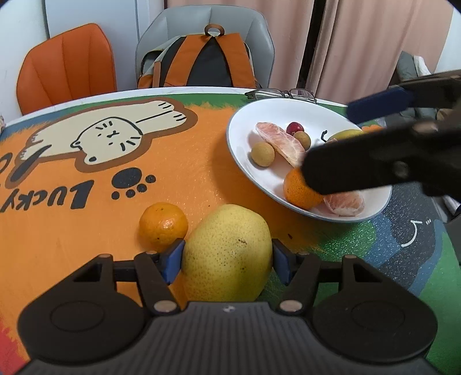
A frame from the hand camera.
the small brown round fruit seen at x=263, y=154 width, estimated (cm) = 2.5
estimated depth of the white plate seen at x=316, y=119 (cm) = 28.2
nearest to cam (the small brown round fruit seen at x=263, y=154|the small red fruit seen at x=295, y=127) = small brown round fruit
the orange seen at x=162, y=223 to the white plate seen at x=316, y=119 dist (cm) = 25.4
